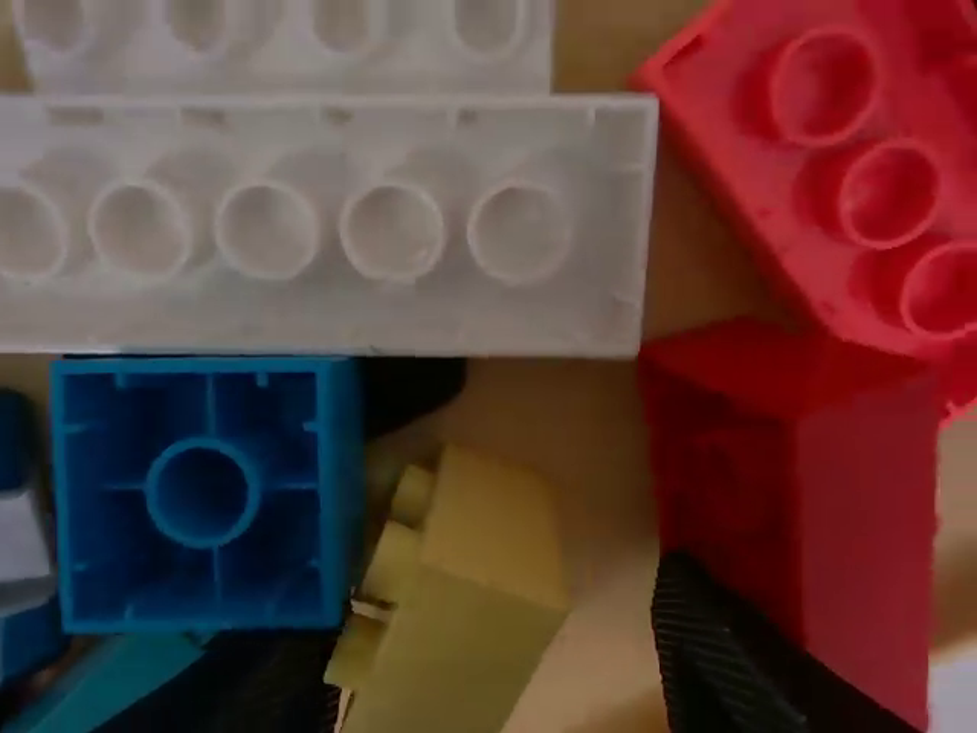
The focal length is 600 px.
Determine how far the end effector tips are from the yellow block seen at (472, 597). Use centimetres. 2.7
